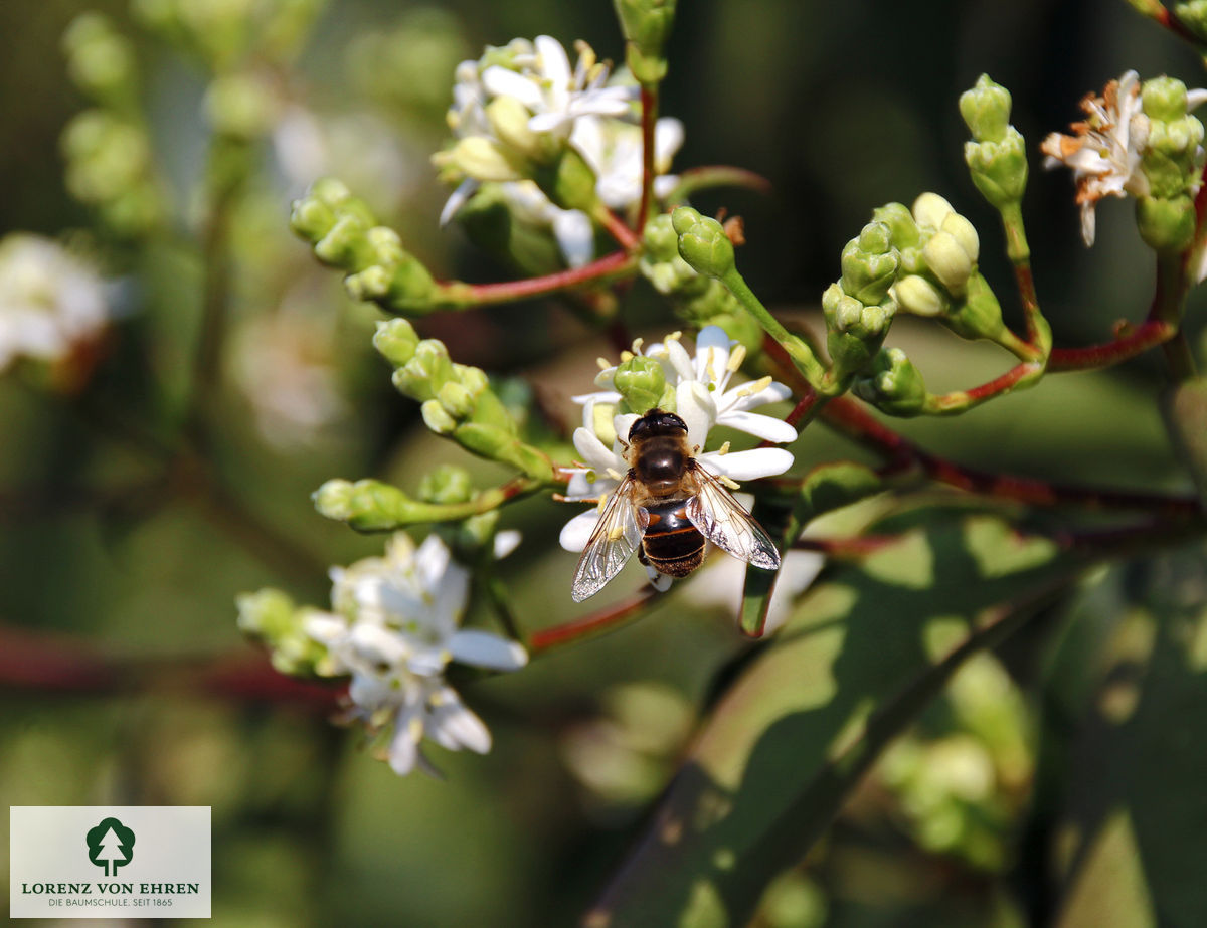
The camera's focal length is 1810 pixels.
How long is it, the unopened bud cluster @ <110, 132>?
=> about 26 mm
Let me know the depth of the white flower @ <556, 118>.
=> about 143 mm
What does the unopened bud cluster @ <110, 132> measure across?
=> about 10 mm
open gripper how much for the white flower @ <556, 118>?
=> about 20 mm
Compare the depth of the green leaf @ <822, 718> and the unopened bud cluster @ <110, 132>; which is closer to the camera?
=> the green leaf
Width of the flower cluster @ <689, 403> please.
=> about 19 mm
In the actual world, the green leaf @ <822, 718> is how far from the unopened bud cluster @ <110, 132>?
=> about 114 mm
